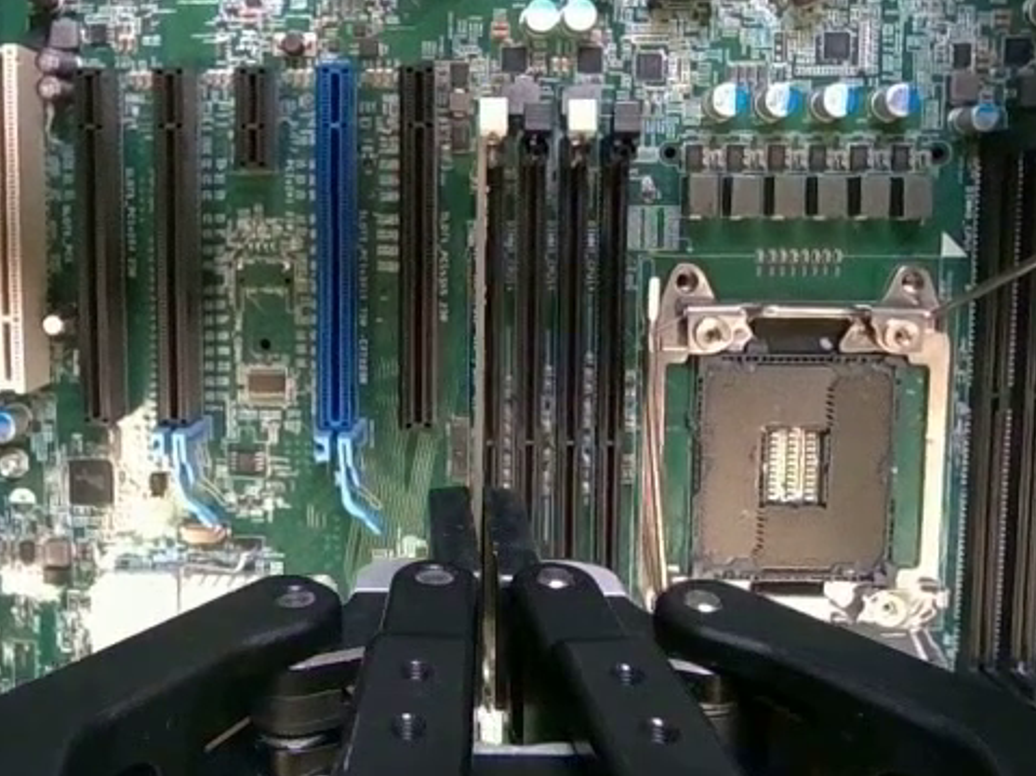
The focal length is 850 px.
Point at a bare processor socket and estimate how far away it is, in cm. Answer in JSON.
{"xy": [790, 467], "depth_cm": 21.4}
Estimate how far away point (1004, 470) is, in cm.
21.2
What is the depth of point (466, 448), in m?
0.22
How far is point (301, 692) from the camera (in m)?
0.10
